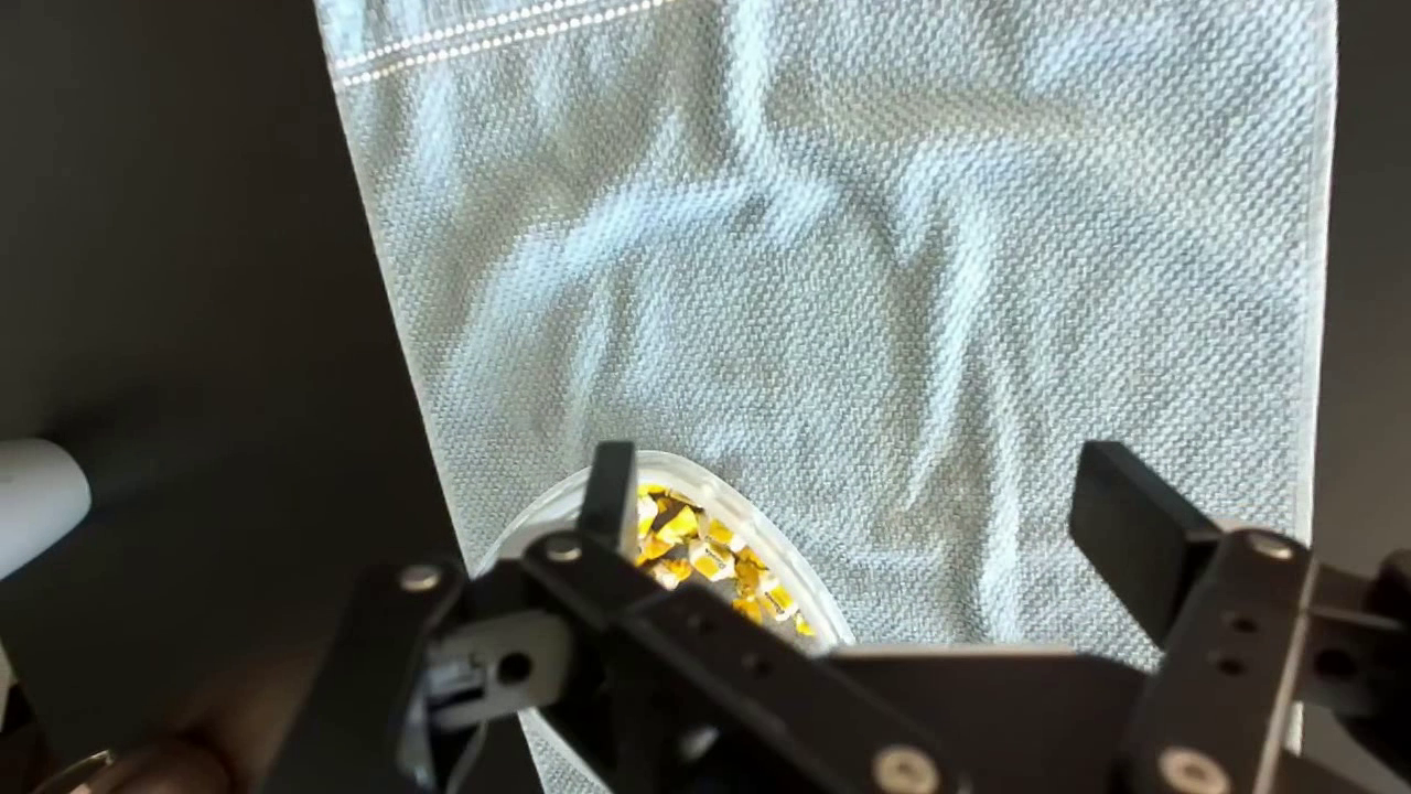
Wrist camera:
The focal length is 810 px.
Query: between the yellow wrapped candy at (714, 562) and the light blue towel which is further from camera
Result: The yellow wrapped candy lies farther out.
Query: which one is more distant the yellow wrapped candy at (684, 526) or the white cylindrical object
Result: I think the white cylindrical object.
